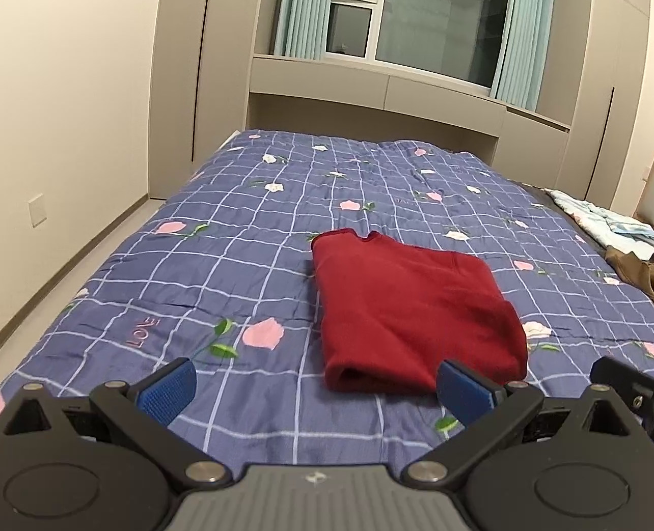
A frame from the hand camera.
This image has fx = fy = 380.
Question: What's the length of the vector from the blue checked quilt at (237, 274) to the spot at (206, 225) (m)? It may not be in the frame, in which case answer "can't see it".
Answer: roughly 0.153 m

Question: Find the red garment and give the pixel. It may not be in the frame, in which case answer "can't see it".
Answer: (408, 310)

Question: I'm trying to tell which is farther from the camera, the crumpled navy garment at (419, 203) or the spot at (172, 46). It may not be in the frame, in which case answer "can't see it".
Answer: can't see it

